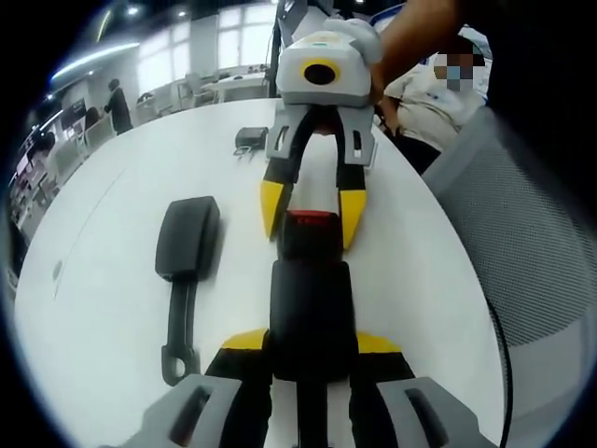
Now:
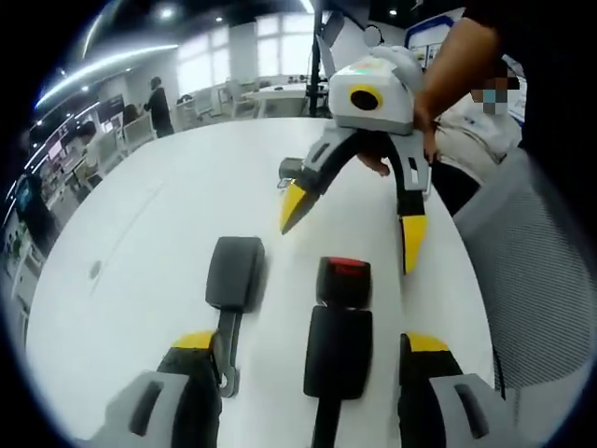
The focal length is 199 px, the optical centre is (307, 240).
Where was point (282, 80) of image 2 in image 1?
[241, 71]
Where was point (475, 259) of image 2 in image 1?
[450, 215]
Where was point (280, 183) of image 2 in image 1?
[237, 151]
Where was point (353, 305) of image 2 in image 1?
[322, 258]
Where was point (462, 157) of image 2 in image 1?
[425, 130]
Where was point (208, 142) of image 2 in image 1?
[166, 128]
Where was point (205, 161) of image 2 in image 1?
[163, 144]
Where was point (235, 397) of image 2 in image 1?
hidden
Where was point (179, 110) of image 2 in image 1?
[139, 109]
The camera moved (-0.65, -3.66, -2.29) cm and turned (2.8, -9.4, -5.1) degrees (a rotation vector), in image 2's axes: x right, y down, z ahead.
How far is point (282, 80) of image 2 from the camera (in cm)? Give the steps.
In image 1: (241, 71)
Lens distortion: too large to triangulate
Depth by eye ≈ 313.3 cm
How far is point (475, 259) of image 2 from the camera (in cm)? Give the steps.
In image 1: (450, 215)
Lens distortion: too large to triangulate
Depth by eye ≈ 22.8 cm
